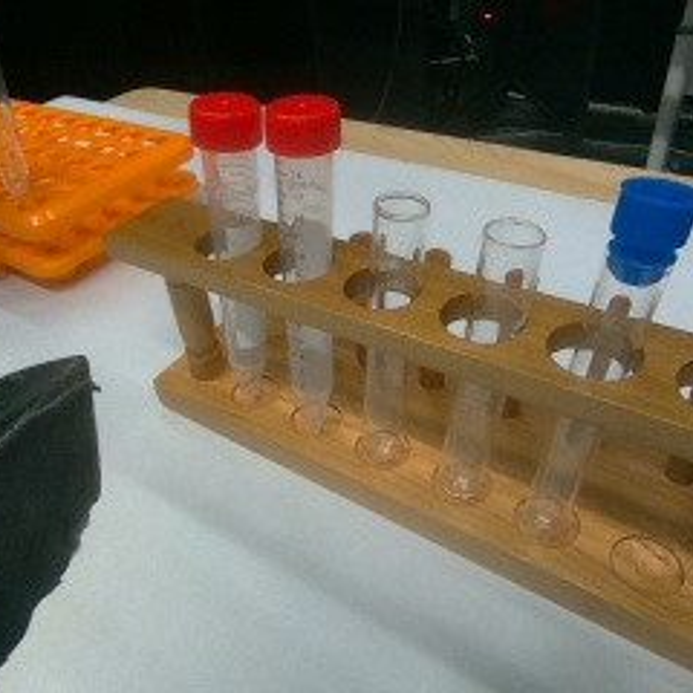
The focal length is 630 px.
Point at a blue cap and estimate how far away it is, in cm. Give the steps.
Pixel: (659, 200)
Edge pixels: (626, 282), (667, 180)
Apparent span = √((667 - 626)² + (282 - 180)²) = 110 px
True span ≈ 2.2 cm
Distance from the camera = focal length × true span / apparent span = 630 × 2.2 / 110 = 12.6 cm
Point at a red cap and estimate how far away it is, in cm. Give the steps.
Pixel: (301, 116)
Edge pixels: (267, 127), (339, 127)
Apparent span = 339 - 267 = 72 px
True span ≈ 1.9 cm
Distance from the camera = focal length × true span / apparent span = 630 × 1.9 / 72 = 16.6 cm
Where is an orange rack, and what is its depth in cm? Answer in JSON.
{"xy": [105, 163], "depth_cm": 37.1}
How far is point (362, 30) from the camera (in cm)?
148.9
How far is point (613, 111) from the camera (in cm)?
206.8
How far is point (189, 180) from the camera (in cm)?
40.8
